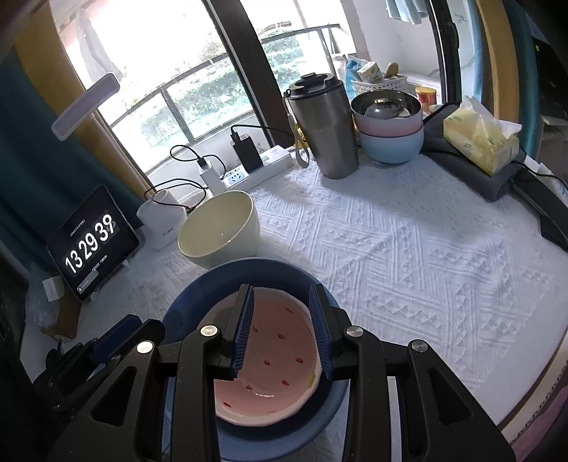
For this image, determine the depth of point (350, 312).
Around 0.20 metres

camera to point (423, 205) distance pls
Around 0.25 metres

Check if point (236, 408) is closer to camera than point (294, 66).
Yes

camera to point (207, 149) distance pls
Around 1.74 metres

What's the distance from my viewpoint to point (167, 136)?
Around 1.63 metres

